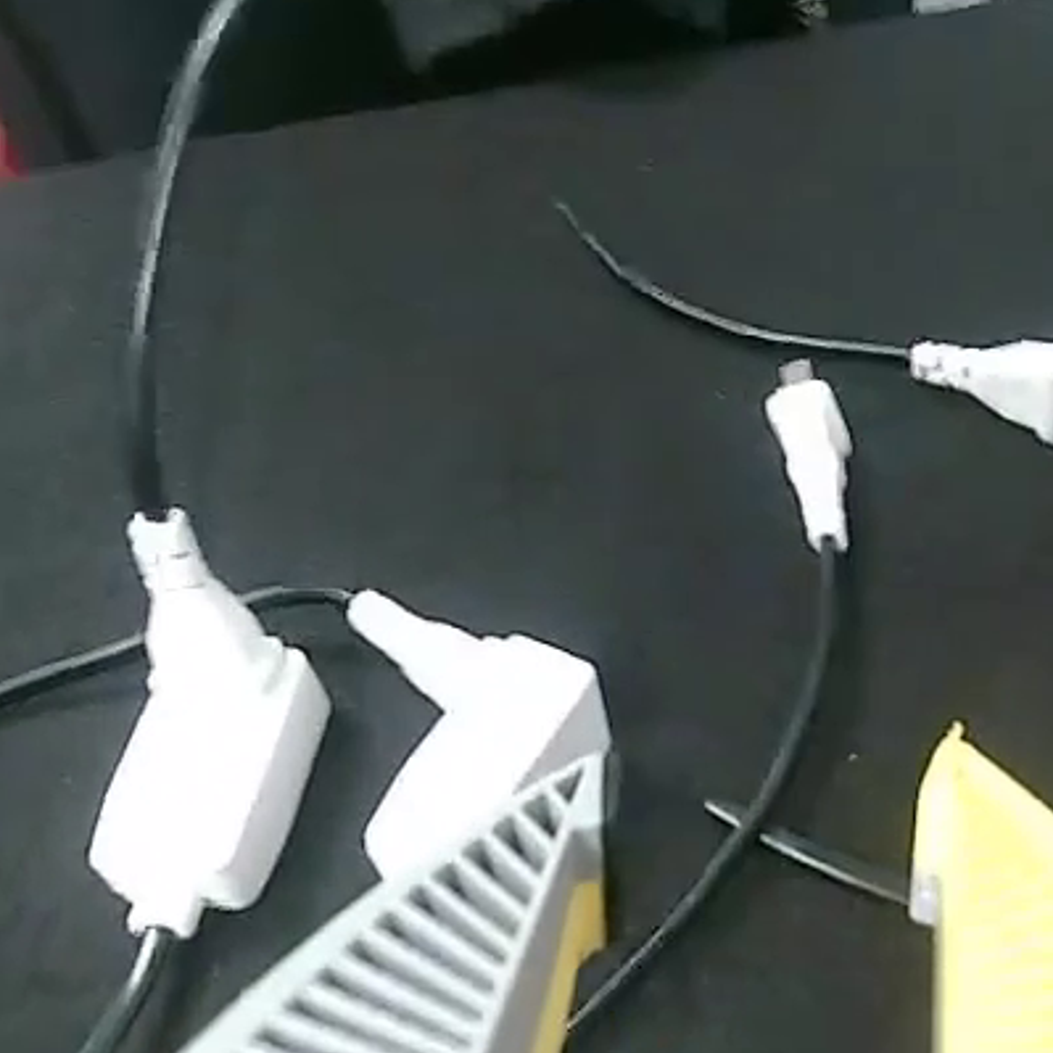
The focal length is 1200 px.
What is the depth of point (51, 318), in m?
0.360
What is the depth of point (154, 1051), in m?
0.214
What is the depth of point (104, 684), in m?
0.270
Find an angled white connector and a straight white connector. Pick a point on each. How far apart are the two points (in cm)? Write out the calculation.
Angled white connector: pixel (1030, 378), depth ≈ 28.4 cm
Straight white connector: pixel (806, 423), depth ≈ 27.9 cm
Difference across the image ≈ 5.5 cm
Depth difference = 28.4 − 27.9 = 0.5 cm
Distance = √(difference across the image² + depth difference²) = √(5.5² + 0.5²) = 5.5 cm
